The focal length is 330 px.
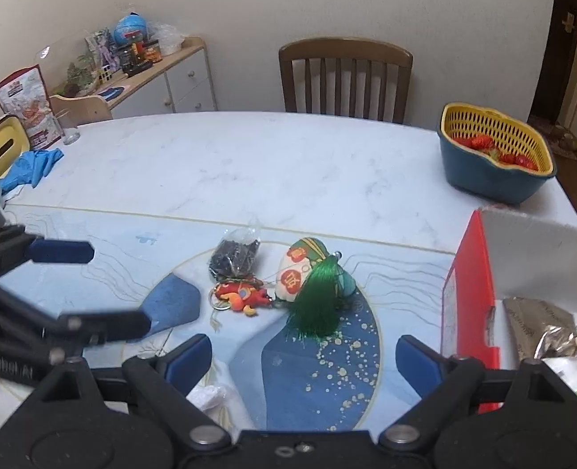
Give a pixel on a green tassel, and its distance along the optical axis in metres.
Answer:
(317, 305), 0.280 metres

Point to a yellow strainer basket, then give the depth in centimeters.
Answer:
(494, 154), 36.0 centimeters

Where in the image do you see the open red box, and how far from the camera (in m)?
(468,279), 0.224 m

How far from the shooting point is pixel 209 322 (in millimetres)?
307

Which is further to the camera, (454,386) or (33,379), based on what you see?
(33,379)

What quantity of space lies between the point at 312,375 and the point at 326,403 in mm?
29

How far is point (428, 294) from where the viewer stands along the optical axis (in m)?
0.307

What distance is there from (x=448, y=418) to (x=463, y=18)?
1265 millimetres

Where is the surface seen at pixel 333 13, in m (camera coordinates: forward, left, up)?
(0.979, -0.145, 0.789)

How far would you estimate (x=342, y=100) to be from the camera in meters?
1.166

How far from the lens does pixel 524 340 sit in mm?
221

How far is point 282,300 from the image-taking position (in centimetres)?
30.0

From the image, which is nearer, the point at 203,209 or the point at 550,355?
the point at 550,355

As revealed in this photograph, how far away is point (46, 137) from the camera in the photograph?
2.224 ft

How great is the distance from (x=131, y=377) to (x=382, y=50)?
3.812ft

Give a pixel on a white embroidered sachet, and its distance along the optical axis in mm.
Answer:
[297,274], 293 mm

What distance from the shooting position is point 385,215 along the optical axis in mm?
393

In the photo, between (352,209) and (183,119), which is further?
(183,119)

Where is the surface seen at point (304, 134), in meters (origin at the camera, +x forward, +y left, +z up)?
(0.546, -0.026, 0.171)

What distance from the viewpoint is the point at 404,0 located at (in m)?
0.877

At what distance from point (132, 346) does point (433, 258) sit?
0.332m

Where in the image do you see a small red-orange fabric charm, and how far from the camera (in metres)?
(239, 296), 0.311 metres

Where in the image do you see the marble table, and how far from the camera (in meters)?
(269,168), 0.481 meters
